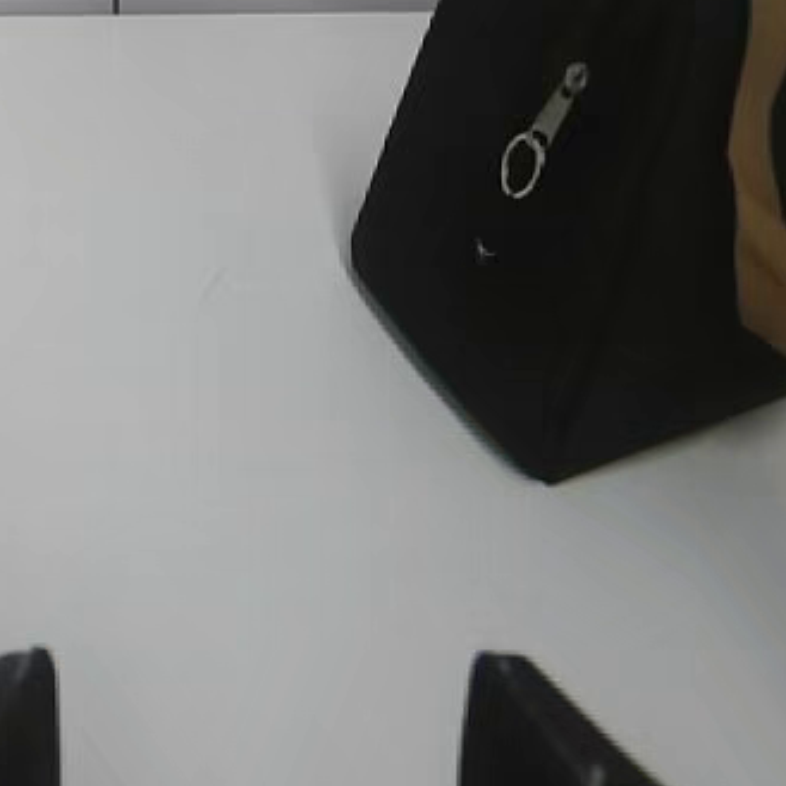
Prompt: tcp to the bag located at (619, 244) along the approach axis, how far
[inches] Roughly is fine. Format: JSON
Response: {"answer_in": 11}

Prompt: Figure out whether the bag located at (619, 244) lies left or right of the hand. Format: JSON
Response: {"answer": "right"}

